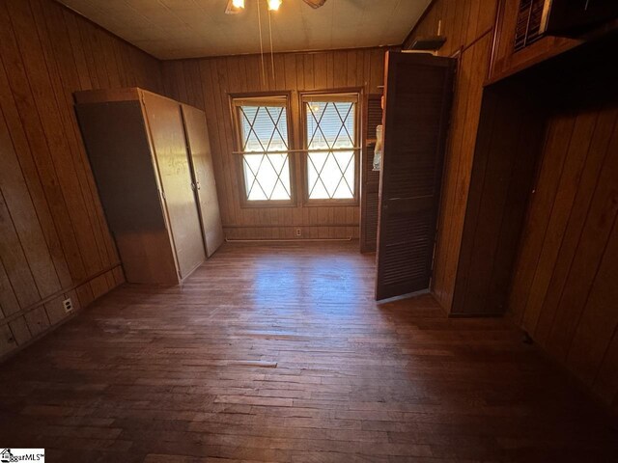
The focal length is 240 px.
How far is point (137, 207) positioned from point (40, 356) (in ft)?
4.31

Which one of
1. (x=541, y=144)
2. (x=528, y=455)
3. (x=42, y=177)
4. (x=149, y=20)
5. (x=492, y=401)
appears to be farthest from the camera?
(x=149, y=20)

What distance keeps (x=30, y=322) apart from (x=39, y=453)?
3.68 ft

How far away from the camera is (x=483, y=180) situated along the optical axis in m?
1.61

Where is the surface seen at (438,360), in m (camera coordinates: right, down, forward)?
(0.81, 0.81, 1.50)

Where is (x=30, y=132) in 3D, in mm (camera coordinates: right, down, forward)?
(-2091, -743, 1803)

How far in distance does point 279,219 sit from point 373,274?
1.70 metres

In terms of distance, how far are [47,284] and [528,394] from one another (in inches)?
130

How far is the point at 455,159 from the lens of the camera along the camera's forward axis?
178 cm

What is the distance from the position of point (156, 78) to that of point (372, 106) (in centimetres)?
284

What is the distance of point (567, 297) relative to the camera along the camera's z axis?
1367 mm

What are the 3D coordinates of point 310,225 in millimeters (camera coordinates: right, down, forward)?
(22, -96, 3674)

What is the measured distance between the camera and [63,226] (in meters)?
2.02

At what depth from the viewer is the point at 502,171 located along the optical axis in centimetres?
159

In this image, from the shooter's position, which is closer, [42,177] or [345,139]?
[42,177]

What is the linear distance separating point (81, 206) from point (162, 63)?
230cm

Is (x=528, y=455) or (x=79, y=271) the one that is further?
(x=79, y=271)

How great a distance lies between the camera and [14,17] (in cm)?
173

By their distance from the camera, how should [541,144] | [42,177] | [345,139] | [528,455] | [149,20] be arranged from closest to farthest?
[528,455] < [541,144] < [42,177] < [149,20] < [345,139]

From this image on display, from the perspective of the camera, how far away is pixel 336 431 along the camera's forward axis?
1.14 meters

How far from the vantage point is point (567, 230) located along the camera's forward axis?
1373 millimetres

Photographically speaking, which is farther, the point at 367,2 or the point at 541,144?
the point at 367,2

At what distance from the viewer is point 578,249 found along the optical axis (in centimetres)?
131
